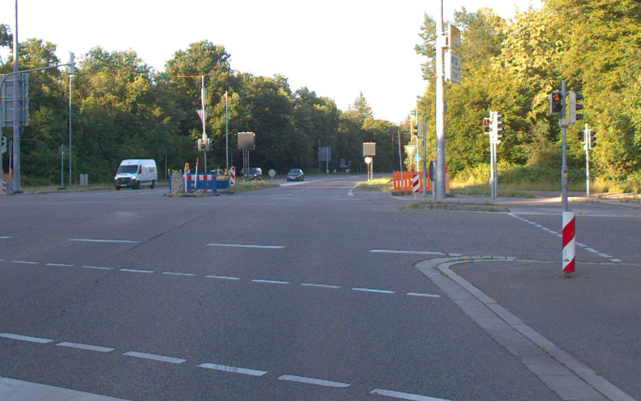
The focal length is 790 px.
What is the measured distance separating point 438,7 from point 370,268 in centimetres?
2473

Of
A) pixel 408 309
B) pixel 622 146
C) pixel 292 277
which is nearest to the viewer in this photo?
pixel 408 309

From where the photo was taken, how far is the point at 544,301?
28.2 ft

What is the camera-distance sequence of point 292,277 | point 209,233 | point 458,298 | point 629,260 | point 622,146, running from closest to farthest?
point 458,298 → point 292,277 → point 629,260 → point 209,233 → point 622,146

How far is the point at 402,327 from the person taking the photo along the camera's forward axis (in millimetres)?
7443

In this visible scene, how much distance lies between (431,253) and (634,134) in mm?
34087

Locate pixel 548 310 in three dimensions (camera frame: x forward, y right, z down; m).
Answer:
(8.18, 2.33, 1.07)

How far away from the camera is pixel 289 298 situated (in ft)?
28.6

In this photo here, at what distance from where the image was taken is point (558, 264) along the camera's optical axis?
37.7 ft

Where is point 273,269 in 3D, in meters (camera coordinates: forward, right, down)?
(11.06, -0.65, 0.90)

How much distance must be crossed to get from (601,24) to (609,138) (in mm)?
9411

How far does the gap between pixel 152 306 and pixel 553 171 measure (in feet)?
142

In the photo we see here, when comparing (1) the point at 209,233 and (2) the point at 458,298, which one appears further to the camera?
(1) the point at 209,233

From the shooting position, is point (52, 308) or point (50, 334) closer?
point (50, 334)

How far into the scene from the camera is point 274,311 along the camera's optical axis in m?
8.07

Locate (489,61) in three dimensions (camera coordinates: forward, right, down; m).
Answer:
(74.64, 15.97, -12.52)

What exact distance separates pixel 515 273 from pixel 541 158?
48032 mm

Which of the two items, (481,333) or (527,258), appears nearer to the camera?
(481,333)

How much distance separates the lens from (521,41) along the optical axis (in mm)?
63450

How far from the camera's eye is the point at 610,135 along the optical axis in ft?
151

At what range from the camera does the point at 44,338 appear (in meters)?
6.96

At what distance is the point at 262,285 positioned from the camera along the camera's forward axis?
379 inches

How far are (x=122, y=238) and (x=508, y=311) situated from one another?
9510mm
